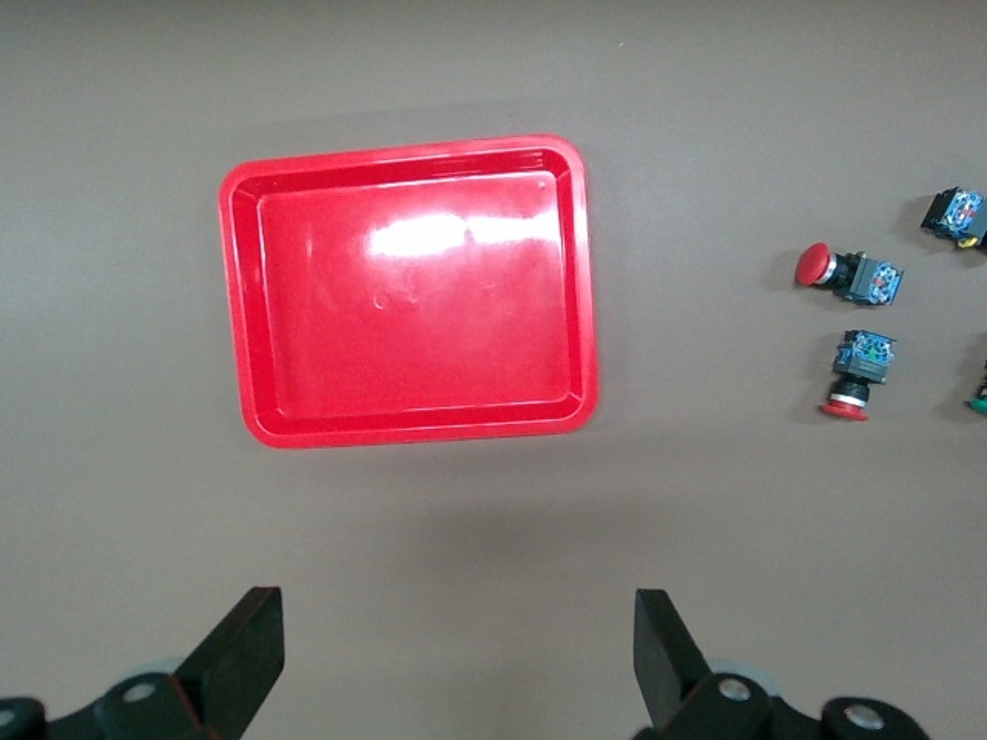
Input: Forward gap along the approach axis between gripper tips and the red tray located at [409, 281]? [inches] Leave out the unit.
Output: 16.2
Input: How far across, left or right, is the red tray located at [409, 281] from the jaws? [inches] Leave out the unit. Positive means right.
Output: -2.9
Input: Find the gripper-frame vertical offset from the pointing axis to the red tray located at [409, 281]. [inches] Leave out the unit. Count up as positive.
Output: 4.6
